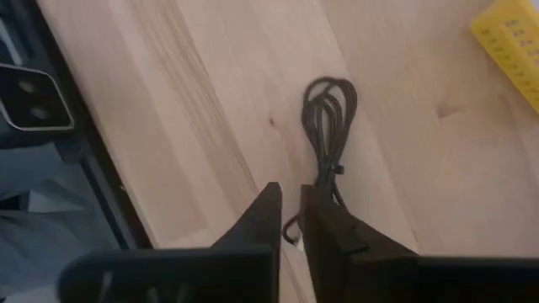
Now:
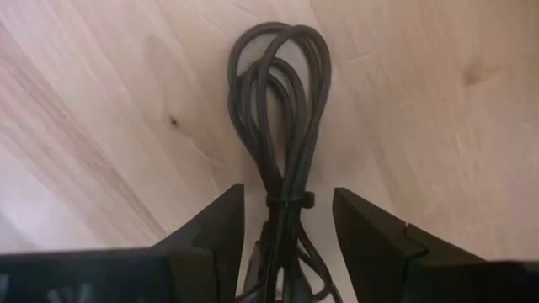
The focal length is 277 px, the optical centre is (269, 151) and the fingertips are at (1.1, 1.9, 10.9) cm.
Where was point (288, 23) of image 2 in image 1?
[334, 77]
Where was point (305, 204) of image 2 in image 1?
[338, 172]
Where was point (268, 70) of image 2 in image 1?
[324, 100]
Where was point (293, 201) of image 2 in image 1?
[331, 169]
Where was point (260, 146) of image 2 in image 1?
[316, 140]
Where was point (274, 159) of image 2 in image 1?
[324, 145]
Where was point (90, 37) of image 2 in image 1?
[240, 77]
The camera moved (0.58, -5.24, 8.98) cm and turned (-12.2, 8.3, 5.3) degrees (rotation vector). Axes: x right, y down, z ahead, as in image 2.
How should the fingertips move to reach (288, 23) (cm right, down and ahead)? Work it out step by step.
In image 1: (334, 77)
Lens distortion: small
Without the rotation = (334, 77) rotated by (12.2, -8.3, -5.3) degrees = (286, 7)
Disparity in y = 7 − 23 = -16 px
Pixels from centre = 7 − 151 = -144 px
Depth = (focal length × move down − pixels from centre × move ahead) ÷ disparity = (277 × (-5.24) − (-144) × 8.98) ÷ (-16) = (-1451.48 − (-1293.12)) ÷ (-16) = -158.36 ÷ (-16) = 9.9 cm
Right of the camera = (x − centre x) × depth ÷ focal length = (288 − 269) × 9.9 ÷ 277 = 0.7 cm
Down from the camera = (y − centre y) × depth ÷ focal length = (23 − 151) × 9.9 ÷ 277 = -4.6 cm
From the fingertips = (right, down, depth) − fingertips = (0.7, -4.6, 9.9) − (1.1, 1.9, 10.9) = (-0.4, -6.5, -1.0) cm
Between the fingers? no
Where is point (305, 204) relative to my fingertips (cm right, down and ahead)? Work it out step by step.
In image 1: (338, 172)
Lens distortion: small
Without the rotation = (338, 172) rotated by (12.2, -8.3, -5.3) degrees = (296, 108)
Disparity in y = 108 − 204 = -96 px
Pixels from centre = 108 − 151 = -43 px
Depth = (focal length × move down − pixels from centre × move ahead) ÷ disparity = (277 × (-5.24) − (-43) × 8.98) ÷ (-96) = (-1451.48 − (-386.14)) ÷ (-96) = -1065.34 ÷ (-96) = 11.1 cm
Right of the camera = (x − centre x) × depth ÷ focal length = (305 − 269) × 11.1 ÷ 277 = 1.4 cm
Down from the camera = (y − centre y) × depth ÷ focal length = (204 − 151) × 11.1 ÷ 277 = 2.1 cm
From the fingertips = (right, down, depth) − fingertips = (1.4, 2.1, 11.1) − (1.1, 1.9, 10.9) = (0.3, 0.2, 0.2) cm
Between the fingers? yes
